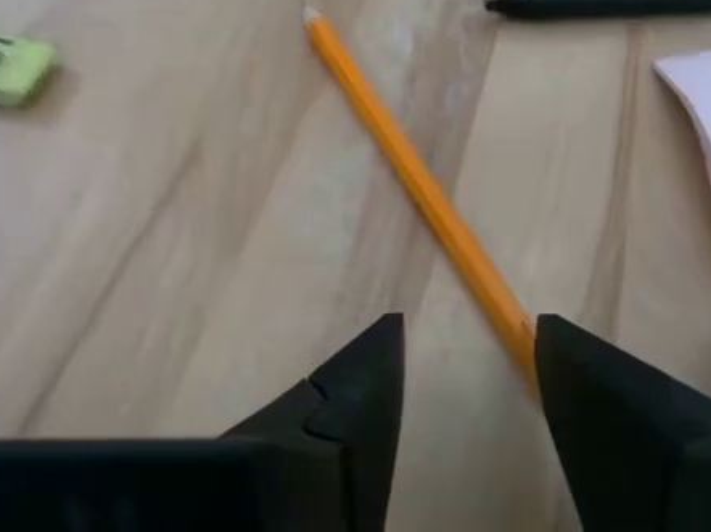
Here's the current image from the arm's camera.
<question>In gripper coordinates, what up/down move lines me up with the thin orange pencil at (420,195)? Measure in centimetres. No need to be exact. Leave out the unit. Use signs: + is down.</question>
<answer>-2</answer>
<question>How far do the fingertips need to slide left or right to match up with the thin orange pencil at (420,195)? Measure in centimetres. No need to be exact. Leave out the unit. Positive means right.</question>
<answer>-1</answer>
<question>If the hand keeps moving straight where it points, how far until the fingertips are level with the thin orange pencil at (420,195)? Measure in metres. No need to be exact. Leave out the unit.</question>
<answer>0.03</answer>
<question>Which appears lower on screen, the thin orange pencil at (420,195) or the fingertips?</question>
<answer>the fingertips</answer>
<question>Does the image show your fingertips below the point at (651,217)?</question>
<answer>yes</answer>
